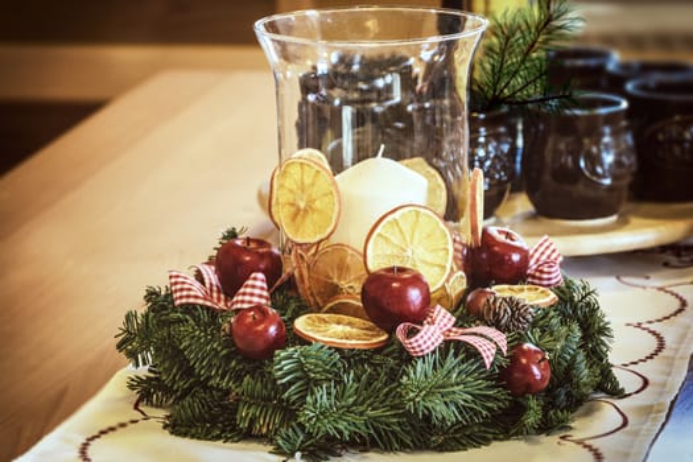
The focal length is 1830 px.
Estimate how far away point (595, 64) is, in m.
1.89
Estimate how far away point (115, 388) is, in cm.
129.6
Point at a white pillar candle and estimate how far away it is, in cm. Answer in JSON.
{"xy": [374, 196], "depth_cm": 129.7}
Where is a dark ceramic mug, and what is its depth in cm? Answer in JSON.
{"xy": [580, 160], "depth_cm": 160.4}
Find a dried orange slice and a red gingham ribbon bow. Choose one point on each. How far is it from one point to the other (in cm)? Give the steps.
Dried orange slice: at (339, 330), depth ~ 125.1 cm
Red gingham ribbon bow: at (446, 331), depth ~ 123.8 cm
Difference across the image ~ 7.2 cm
Depth difference = 125.1 - 123.8 = 1.3 cm
Total distance = sqrt(difference across the image**2 + depth difference**2) = sqrt(7.2**2 + 1.3**2) = 7.3 cm
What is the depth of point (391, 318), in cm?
124.0
